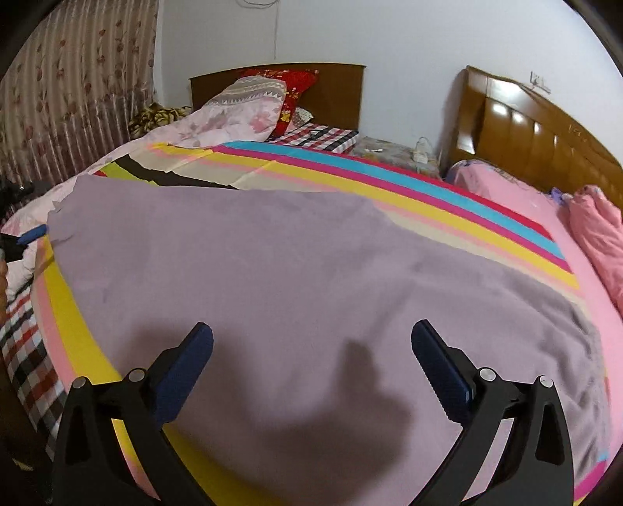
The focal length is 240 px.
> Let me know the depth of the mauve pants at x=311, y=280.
19.3 centimeters
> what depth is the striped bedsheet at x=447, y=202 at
35.3 centimeters
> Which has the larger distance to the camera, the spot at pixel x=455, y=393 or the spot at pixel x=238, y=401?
the spot at pixel x=238, y=401
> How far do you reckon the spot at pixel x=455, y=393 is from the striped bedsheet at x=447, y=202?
36.7 centimeters
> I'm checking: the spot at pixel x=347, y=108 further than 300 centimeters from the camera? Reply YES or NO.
NO
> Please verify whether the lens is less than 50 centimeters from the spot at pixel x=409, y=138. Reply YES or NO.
NO
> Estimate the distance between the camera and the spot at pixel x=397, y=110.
123.5 centimeters
